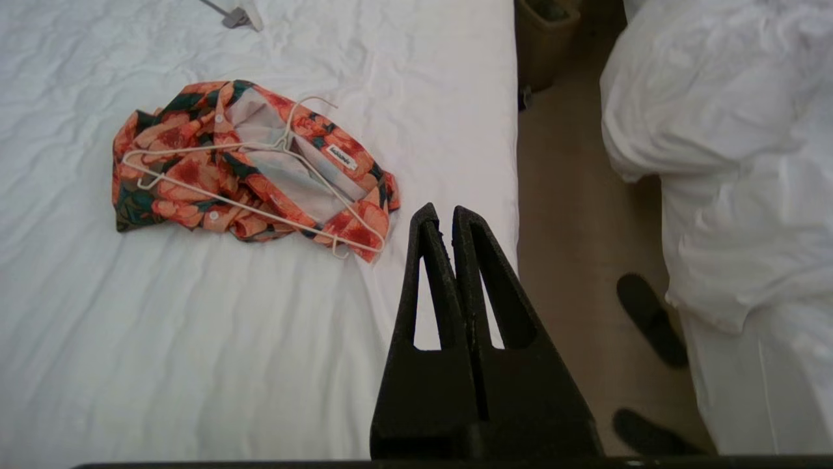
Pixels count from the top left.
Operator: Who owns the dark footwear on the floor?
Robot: The photo doesn't show who owns it, so I can't tell.
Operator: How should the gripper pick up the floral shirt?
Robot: Gently pinch a fold of its fabric
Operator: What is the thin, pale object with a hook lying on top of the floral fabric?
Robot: A clothes hanger
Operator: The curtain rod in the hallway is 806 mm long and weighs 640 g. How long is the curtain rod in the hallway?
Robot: 806 mm
Operator: Give me the longest visible dimension of the shirt at (189, 175). Answer in a sentence.
Robot: Taking its longest dimension, the shirt at (189, 175) measures about 16.7 inches.
